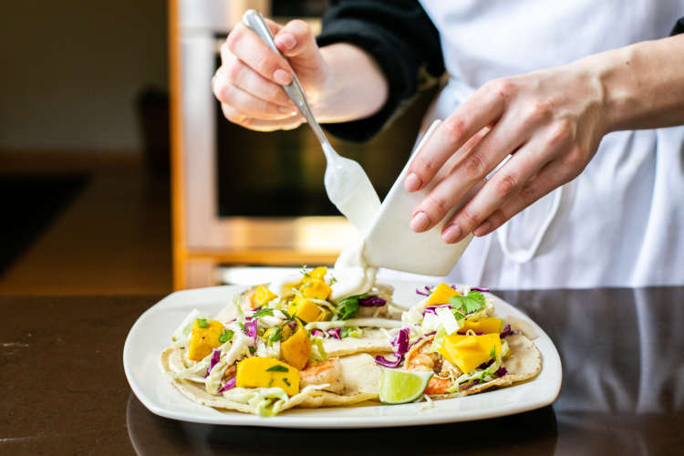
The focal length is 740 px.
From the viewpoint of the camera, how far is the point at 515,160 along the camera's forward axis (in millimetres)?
866

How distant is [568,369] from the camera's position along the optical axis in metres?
0.85

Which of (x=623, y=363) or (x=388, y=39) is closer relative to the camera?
(x=623, y=363)

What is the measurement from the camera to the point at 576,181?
1.30m

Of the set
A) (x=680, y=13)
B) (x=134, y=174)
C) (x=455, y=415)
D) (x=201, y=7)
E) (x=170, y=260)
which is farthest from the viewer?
(x=134, y=174)

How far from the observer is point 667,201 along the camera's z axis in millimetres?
1278

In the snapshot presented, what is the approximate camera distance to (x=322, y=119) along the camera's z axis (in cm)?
136

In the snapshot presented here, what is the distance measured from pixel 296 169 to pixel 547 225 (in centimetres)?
127

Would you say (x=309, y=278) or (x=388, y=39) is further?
(x=388, y=39)

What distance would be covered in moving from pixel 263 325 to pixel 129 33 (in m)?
5.33

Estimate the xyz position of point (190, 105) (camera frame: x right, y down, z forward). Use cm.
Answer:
(-47, -38, 230)

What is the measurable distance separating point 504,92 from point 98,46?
5418 mm

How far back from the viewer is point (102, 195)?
5.03 m

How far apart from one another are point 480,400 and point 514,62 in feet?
2.53

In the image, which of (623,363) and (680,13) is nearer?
(623,363)

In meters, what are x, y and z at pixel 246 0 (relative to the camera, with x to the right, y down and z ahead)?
(-0.28, -0.68, 2.22)

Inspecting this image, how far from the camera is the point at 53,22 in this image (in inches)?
222

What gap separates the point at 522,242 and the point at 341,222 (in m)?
1.12

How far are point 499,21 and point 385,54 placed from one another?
8.5 inches

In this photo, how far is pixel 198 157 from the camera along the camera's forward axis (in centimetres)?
232

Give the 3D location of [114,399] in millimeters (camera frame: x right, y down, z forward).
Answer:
(-232, 176, 760)

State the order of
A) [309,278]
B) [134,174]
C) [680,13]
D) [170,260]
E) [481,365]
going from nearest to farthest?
[481,365] → [309,278] → [680,13] → [170,260] → [134,174]

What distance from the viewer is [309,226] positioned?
7.79 feet
